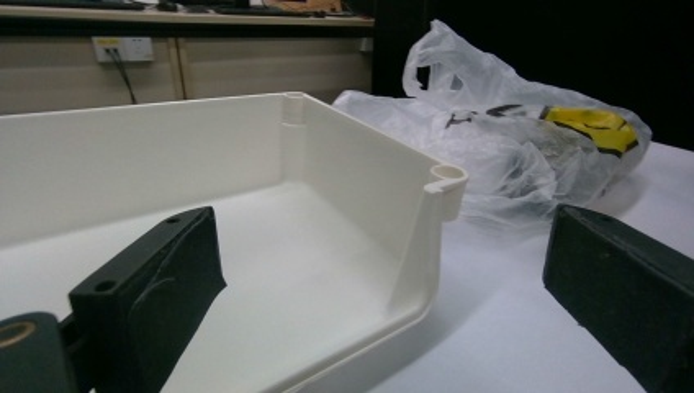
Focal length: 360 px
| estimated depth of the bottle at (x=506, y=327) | bottle not found |
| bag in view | yes |
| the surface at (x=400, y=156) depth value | 21.2 cm |
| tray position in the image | (x=360, y=213) |
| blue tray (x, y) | no blue tray visible |
